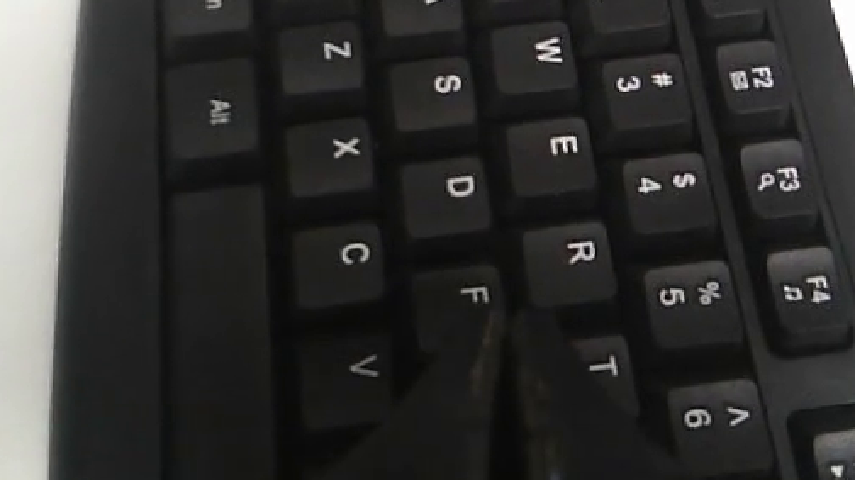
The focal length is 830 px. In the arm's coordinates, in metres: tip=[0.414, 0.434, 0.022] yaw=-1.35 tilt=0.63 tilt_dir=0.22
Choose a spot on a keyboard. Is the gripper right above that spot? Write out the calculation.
Keyboard: at (421, 65)
Spot straight below the gripper: (501, 412)
Error right in the picture ≈ -0.016 m
Error up in the picture ≈ 0.061 m
Picture right, in the arm's axes = (cos(yaw), sin(yaw)) = (cos(-1.35), sin(-1.35)) = (0.219, -0.976)
Picture up, in the arm's axes = (-sin(yaw), cos(yaw)) = (0.976, 0.219)
Move = error right * picture right + error up * picture up = -0.016 * (0.219, -0.976) + 0.061 * (0.976, 0.219) = (0.056, 0.029) m
Goal = tip + move = (0.414, 0.434) + (0.056, 0.029) = (0.470, 0.463) m
Length of the move = sqrt(0.056^2 + 0.029^2) = 0.063 m
Lined up (within 0.02 m)? 0.063 >= 0.02, so no
